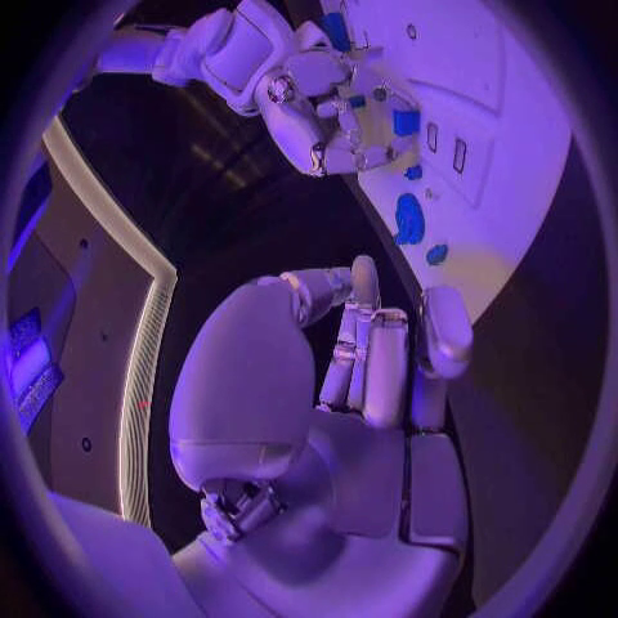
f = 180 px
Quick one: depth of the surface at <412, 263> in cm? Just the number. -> 25.7
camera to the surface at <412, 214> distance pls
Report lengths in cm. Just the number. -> 19.1
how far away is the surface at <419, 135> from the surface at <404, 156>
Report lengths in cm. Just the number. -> 4.9
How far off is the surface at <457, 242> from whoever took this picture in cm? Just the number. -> 13.6
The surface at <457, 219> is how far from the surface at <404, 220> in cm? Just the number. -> 8.7
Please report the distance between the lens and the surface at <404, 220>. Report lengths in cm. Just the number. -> 20.7
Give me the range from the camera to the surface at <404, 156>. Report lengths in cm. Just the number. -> 17.3
